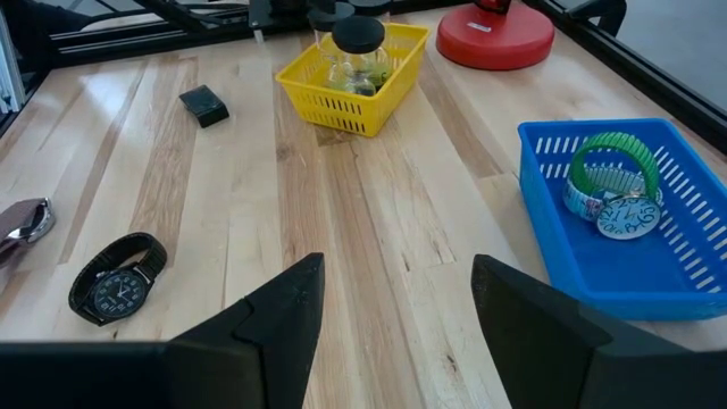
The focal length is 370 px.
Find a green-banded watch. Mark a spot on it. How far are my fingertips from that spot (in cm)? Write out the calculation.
Where the fingertips would meet: at (400, 270), depth ≈ 10.9 cm
Green-banded watch: at (611, 194), depth ≈ 27.6 cm
Ahead = object depth - fingertip depth = 27.6 - 10.9 = 16.7 cm
Right of the fingertips ≈ 17.6 cm
Down from the fingertips ≈ -2.8 cm
Distance = √(ahead² + right² + down²) = √(16.7² + 17.6² + (-2.8)²) = 24.4 cm
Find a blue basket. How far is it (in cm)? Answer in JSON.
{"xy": [652, 277], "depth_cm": 25.4}
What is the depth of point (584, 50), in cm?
46.4
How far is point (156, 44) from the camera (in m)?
0.546
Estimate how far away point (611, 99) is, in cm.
39.5
